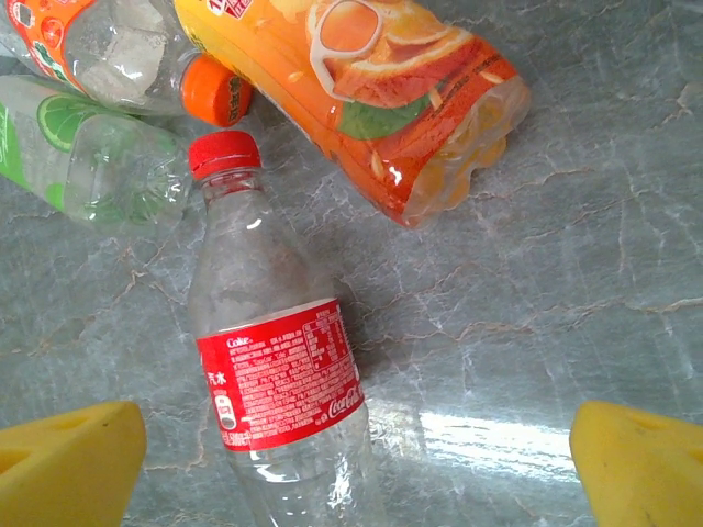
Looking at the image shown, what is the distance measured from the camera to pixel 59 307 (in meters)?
0.31

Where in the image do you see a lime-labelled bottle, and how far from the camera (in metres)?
(77, 159), 0.195 metres

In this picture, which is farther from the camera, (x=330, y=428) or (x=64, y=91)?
(x=64, y=91)

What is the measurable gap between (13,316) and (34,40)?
23.6 cm

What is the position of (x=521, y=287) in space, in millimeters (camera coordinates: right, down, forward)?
(66, 11, 171)

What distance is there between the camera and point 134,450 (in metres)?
0.09

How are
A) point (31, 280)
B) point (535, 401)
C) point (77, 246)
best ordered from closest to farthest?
point (535, 401)
point (77, 246)
point (31, 280)

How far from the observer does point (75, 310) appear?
0.30 meters

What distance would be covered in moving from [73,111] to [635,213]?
244 millimetres

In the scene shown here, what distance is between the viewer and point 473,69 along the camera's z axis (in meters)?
0.12

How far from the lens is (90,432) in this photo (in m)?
0.08

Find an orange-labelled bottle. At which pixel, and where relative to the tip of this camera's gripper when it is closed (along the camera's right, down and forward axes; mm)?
(363, 89), offset (2, -86, 34)

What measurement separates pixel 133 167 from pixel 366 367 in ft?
0.48

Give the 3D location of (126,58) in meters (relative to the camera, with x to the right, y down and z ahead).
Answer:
(-0.105, -0.092, 0.195)

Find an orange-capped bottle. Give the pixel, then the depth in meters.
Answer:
[110,54], 0.193 meters

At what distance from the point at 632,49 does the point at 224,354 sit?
181 mm

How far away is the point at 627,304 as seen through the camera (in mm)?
155

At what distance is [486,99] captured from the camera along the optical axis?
0.12m

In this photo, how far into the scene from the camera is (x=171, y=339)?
262 mm

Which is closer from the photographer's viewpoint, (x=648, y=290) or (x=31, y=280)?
(x=648, y=290)
